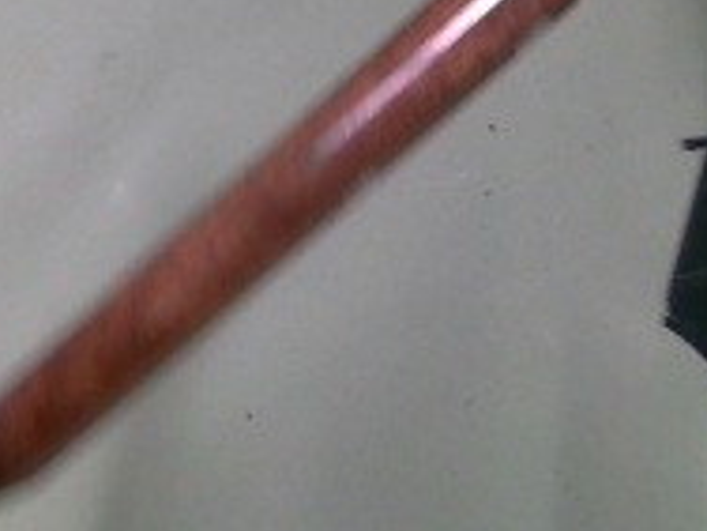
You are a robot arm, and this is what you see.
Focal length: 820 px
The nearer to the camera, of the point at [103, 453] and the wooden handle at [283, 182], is the wooden handle at [283, 182].
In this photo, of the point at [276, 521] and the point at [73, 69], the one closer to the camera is the point at [276, 521].
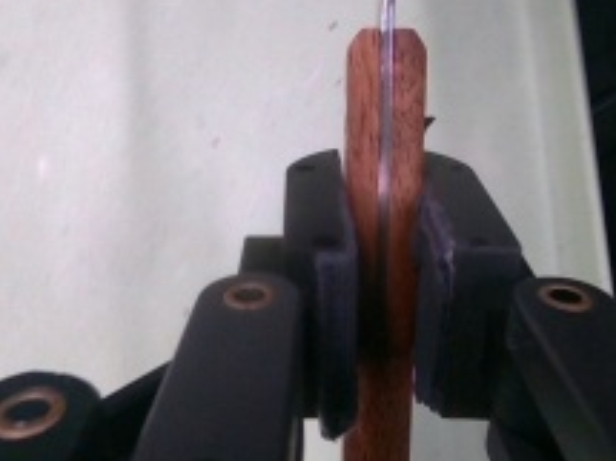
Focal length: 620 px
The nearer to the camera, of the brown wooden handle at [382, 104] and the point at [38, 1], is the brown wooden handle at [382, 104].
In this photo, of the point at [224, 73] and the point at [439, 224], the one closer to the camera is the point at [439, 224].
